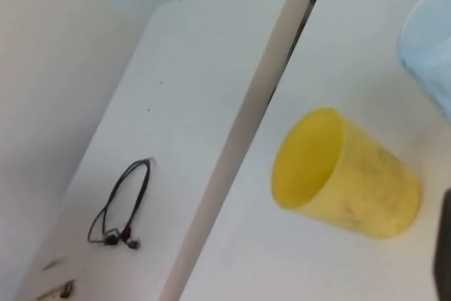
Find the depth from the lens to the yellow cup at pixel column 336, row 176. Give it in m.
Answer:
0.414 meters
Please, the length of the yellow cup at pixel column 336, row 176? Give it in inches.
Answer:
4.2 inches
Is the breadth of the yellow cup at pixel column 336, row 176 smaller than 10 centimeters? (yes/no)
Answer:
yes
